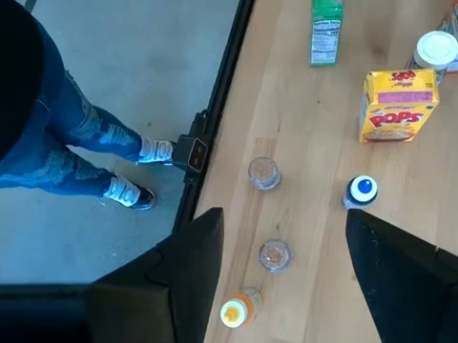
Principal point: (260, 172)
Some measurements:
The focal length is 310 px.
Please provide the camera-relative position of the cork-topped jar as an (x, y, z) triple in inches, using the convention x right, y down, z forward.
Answer: (0.8, 4.1, 14.8)
